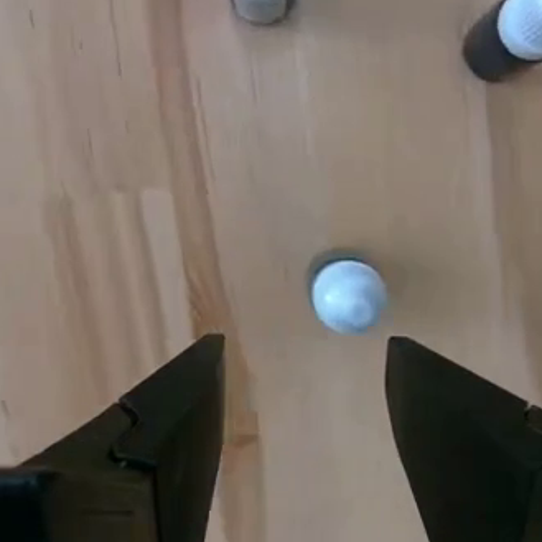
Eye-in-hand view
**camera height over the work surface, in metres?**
0.163

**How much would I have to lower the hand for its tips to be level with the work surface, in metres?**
0.057

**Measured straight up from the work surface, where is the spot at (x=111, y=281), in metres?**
0.000

